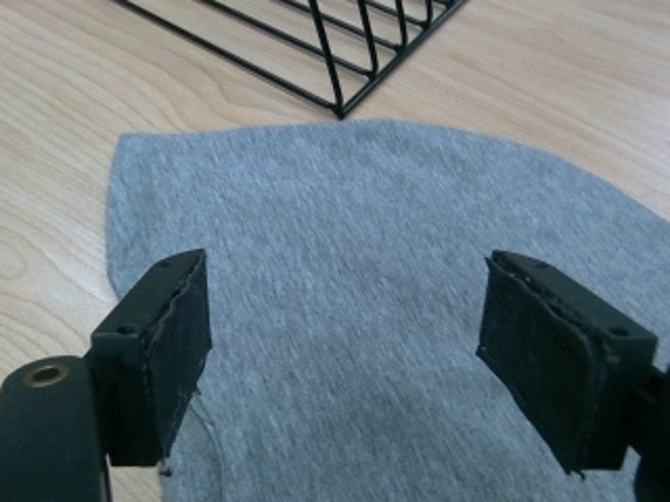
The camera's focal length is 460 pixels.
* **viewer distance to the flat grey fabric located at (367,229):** 179 millimeters
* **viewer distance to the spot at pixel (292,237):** 173 millimeters
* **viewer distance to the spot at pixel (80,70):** 218 millimeters
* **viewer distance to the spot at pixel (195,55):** 234 millimeters
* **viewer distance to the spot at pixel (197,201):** 175 millimeters
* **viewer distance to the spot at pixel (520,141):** 224 millimeters
